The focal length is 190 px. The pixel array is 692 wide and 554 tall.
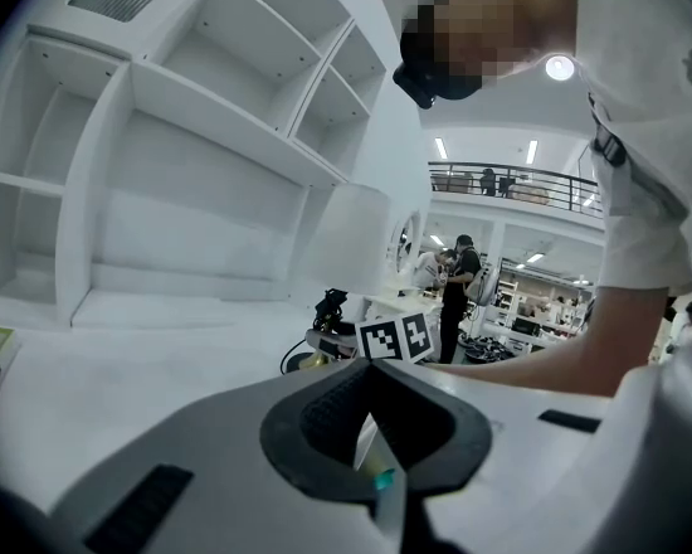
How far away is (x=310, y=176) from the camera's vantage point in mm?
648

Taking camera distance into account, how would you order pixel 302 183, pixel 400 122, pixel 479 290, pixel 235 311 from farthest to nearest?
pixel 479 290, pixel 400 122, pixel 302 183, pixel 235 311

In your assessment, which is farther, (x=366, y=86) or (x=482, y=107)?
(x=482, y=107)

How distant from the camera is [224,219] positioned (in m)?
0.59

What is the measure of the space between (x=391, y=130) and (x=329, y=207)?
1.27 m

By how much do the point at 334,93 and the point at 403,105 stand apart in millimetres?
1067

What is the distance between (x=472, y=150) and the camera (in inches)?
150.40

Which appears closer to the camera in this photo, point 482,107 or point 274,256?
point 274,256

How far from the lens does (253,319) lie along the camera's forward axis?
1.885ft

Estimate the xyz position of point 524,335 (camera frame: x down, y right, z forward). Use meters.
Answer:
(1.295, 3.613, 2.880)

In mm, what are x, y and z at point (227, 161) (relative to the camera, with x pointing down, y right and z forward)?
(-374, -407, 526)

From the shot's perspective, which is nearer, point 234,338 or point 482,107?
point 234,338

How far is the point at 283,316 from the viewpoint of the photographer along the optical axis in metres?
0.67

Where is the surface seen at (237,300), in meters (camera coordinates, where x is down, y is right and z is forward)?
(0.091, -0.410, 0.678)

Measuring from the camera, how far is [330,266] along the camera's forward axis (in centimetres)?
29.5

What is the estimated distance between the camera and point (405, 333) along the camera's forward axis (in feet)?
0.73

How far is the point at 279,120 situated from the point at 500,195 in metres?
4.74

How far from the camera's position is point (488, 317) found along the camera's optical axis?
364.7 cm

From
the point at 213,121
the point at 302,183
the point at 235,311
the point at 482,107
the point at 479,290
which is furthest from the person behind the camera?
the point at 482,107

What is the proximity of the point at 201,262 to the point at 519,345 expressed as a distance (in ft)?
16.44

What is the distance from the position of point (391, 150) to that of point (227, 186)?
1.14 metres

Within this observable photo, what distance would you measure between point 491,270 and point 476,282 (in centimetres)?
24.7

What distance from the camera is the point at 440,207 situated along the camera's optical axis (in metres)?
3.77
